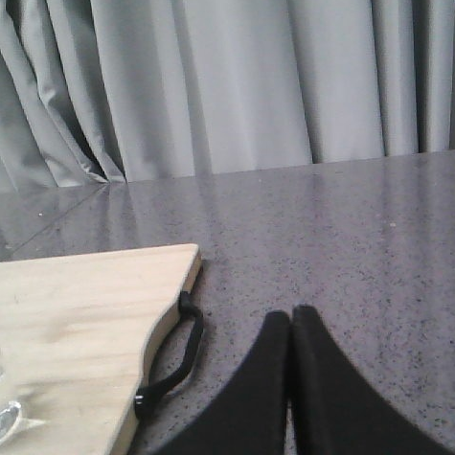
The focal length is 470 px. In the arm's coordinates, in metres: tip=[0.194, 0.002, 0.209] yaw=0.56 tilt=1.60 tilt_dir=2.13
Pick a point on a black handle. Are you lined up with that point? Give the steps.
Black handle: pixel (149, 395)
Going straight down, the gripper lands: below the image
Gap right in the image: about -0.079 m
Gap up in the image: about 0.099 m
Image right, in the arm's axes = (cos(yaw), sin(yaw)) = (cos(0.56), sin(0.56)) = (0.847, 0.531)
Image up, in the arm's axes = (-sin(yaw), cos(yaw)) = (-0.531, 0.847)
Move = gap right * image right + gap up * image up = -0.079 * (0.847, 0.531) + 0.099 * (-0.531, 0.847) = (-0.119, 0.042) m
Target = tip + move = (0.194, 0.002) + (-0.119, 0.042) = (0.075, 0.044) m
Distance to move = sqrt((-0.119)^2 + 0.042^2) = 0.126 m
Lined up (within 0.02 m)? 0.126 >= 0.02, so no
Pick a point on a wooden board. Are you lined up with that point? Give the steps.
Wooden board: pixel (81, 323)
Going straight down, the gripper lands: below the image
Gap right in the image: about -0.141 m
Gap up in the image: about 0.166 m
Image right, in the arm's axes = (cos(yaw), sin(yaw)) = (cos(0.56), sin(0.56)) = (0.847, 0.531)
Image up, in the arm's axes = (-sin(yaw), cos(yaw)) = (-0.531, 0.847)
Move = gap right * image right + gap up * image up = -0.141 * (0.847, 0.531) + 0.166 * (-0.531, 0.847) = (-0.208, 0.066) m
Target = tip + move = (0.194, 0.002) + (-0.208, 0.066) = (-0.014, 0.068) m
Distance to move = sqrt((-0.208)^2 + 0.066^2) = 0.218 m
Lined up (within 0.02 m)? 0.218 >= 0.02, so no
